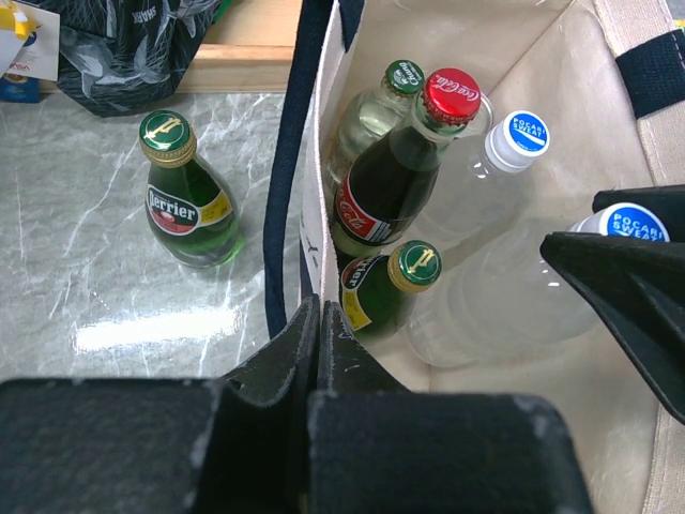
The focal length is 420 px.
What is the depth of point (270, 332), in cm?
38.1
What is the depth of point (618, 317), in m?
0.155
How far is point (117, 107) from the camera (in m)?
0.387
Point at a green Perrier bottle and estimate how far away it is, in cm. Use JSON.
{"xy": [188, 203], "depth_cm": 26.9}
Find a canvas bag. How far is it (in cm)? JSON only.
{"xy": [538, 56], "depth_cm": 28.6}
